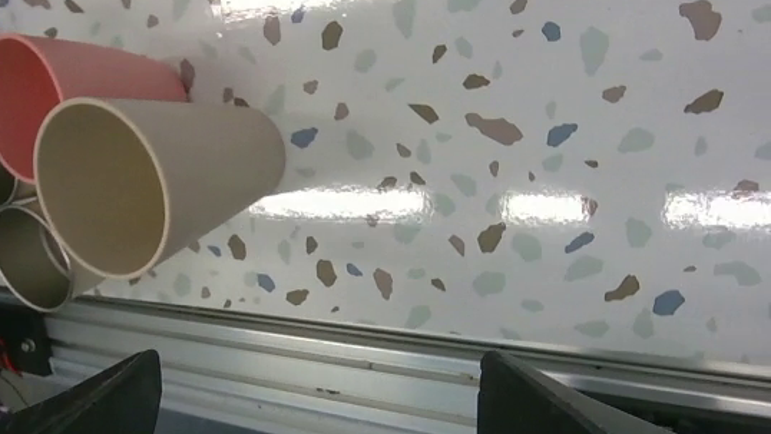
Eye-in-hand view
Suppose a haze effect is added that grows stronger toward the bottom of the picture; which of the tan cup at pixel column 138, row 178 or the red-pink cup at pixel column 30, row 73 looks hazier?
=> the tan cup
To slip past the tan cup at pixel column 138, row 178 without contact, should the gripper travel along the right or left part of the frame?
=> right
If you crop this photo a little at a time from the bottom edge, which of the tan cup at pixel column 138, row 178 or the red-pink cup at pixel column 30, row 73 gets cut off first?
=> the tan cup
